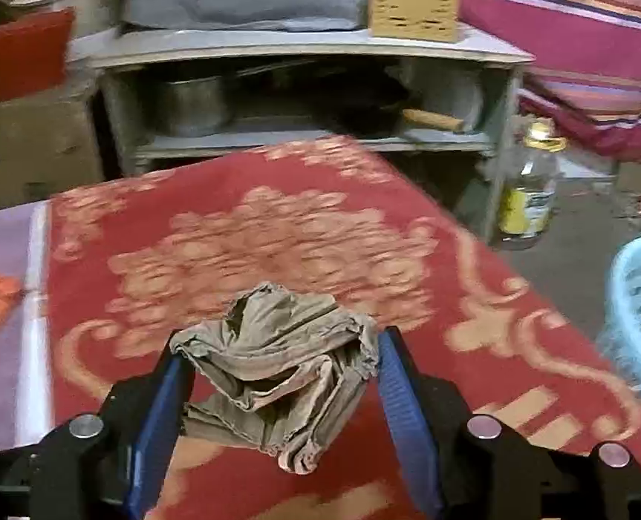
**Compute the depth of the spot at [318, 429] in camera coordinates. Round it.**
0.11 meters.

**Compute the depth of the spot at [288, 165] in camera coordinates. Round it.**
0.45 meters.

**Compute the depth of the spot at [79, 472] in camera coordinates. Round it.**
0.06 meters.

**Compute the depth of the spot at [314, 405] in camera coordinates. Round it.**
0.11 meters.

